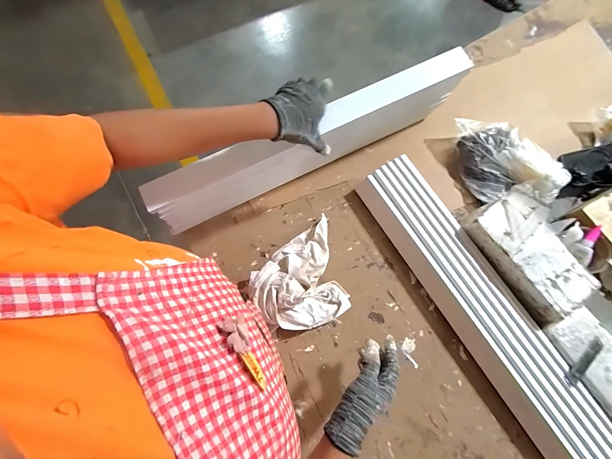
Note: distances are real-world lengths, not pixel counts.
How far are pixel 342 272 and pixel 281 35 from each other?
2052 mm

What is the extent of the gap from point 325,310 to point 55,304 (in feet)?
1.41

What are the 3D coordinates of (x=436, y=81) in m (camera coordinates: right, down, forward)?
(0.249, -0.281, 0.524)

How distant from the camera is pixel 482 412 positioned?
51.6cm

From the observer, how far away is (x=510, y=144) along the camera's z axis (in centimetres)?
59.8

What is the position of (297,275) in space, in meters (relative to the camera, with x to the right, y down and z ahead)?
(-0.015, 0.088, 0.526)

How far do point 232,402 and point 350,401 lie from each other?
0.22m

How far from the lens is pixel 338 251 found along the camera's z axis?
1.958 feet

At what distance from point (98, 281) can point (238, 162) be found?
0.33 metres

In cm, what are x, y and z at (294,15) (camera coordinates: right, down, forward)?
(-8.5, -153.2, 197.5)

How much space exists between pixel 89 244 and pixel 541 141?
939mm

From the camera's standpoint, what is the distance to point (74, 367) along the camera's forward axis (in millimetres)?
153

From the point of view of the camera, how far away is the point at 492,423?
1.675 ft

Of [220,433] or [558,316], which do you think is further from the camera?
[558,316]

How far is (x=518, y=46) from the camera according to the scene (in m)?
0.75

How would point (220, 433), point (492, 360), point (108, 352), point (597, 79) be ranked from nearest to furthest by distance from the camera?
point (108, 352) < point (220, 433) < point (492, 360) < point (597, 79)

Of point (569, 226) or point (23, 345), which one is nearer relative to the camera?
point (23, 345)

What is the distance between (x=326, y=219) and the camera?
605 millimetres

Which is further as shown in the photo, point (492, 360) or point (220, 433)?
point (492, 360)

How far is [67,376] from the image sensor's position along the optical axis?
150 millimetres

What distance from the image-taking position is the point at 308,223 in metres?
0.61

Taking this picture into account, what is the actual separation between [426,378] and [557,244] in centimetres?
35.0

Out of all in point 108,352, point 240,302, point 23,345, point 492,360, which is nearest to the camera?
point 23,345
